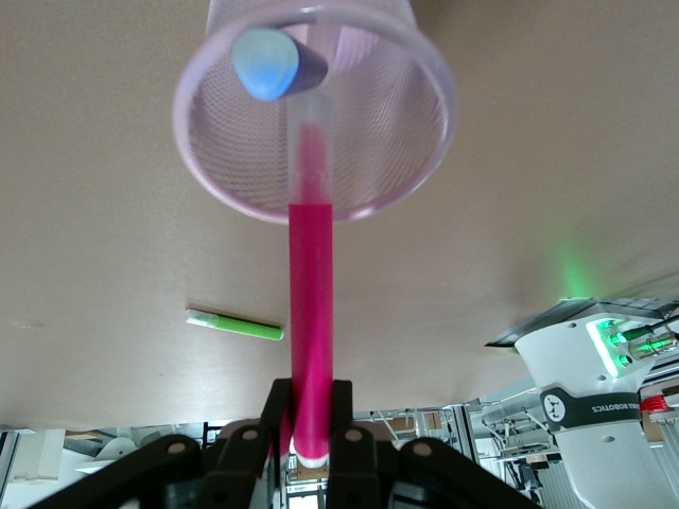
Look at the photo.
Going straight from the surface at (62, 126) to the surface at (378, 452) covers 24.3 cm.
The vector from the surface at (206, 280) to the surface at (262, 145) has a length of 29.7 cm.
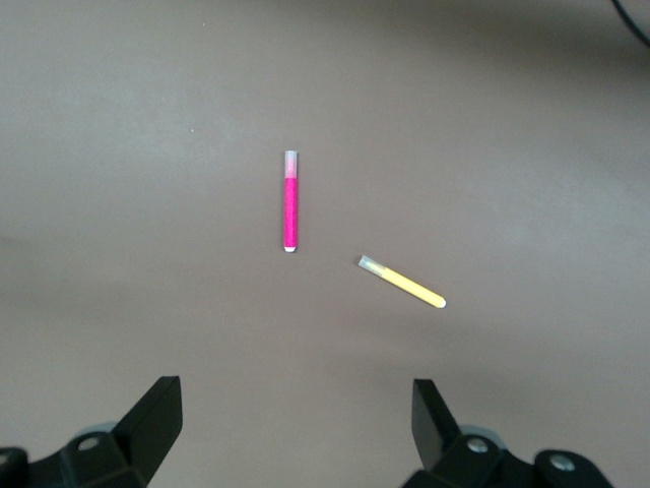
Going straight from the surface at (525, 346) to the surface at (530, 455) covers 16.7 cm.
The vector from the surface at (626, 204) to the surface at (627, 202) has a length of 0.3 cm.
